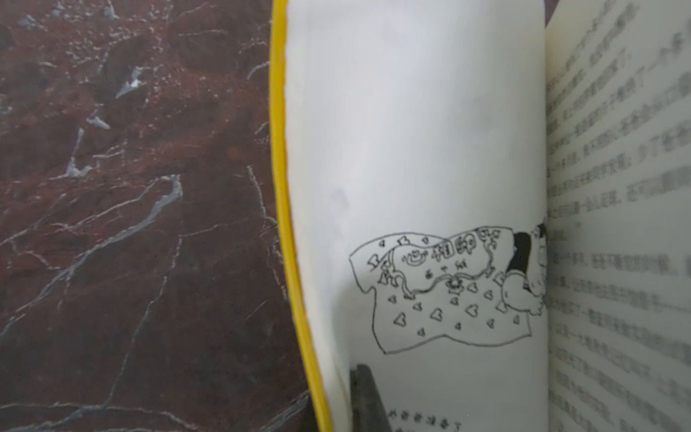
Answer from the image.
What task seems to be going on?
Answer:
Holding open or turning a book's pages.
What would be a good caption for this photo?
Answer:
An open book with a line drawing on one page lies on a dark reddish-brown marbled surface.
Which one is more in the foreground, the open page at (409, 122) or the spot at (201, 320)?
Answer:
The open page at (409, 122)
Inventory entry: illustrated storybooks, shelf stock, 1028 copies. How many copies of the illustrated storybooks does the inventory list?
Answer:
The inventory lists 1028 copies.
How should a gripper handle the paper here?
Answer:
Gently, to avoid creasing or tearing it.
